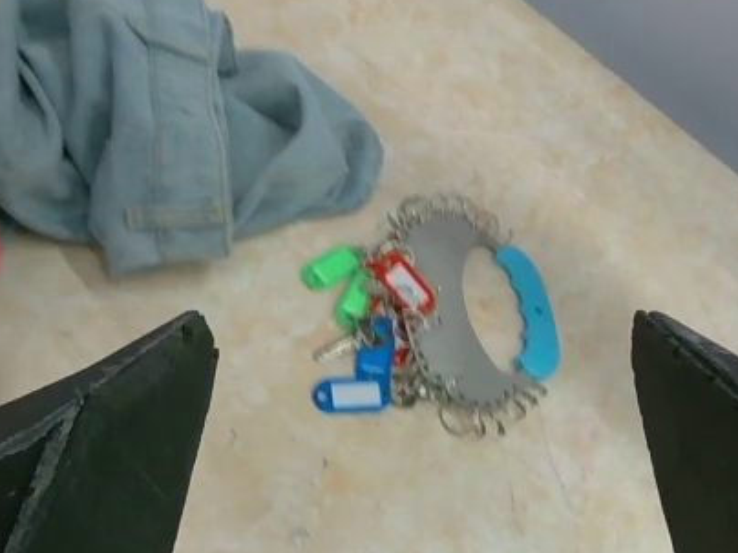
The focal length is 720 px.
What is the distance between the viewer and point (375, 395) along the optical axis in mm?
446

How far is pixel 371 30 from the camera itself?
27.31 inches

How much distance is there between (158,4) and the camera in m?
0.509

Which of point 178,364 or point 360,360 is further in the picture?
point 360,360

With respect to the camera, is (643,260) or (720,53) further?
(720,53)

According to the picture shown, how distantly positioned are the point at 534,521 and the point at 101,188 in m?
0.323

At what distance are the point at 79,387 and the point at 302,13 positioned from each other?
24.88 inches

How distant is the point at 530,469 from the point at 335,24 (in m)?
0.453

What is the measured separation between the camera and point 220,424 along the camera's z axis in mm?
415

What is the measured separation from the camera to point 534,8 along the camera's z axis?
88.6 cm

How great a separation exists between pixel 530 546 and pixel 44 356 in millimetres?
297

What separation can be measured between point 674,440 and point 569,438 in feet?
1.189

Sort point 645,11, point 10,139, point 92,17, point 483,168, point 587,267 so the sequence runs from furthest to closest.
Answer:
1. point 645,11
2. point 483,168
3. point 587,267
4. point 92,17
5. point 10,139

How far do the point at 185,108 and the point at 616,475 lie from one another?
36.3 cm

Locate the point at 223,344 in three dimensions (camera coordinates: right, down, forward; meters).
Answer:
(-0.088, 0.041, 0.446)

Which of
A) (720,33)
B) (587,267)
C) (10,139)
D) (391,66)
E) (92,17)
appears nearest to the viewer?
(10,139)

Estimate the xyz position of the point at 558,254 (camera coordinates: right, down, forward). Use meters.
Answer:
(0.154, -0.018, 0.572)

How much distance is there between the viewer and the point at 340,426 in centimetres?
43.3

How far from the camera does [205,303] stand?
459 millimetres

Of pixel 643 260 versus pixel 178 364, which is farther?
pixel 643 260

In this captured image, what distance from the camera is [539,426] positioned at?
47.0cm

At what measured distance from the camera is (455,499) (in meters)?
0.425

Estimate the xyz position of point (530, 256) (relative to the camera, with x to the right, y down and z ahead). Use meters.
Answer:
(0.129, -0.016, 0.562)
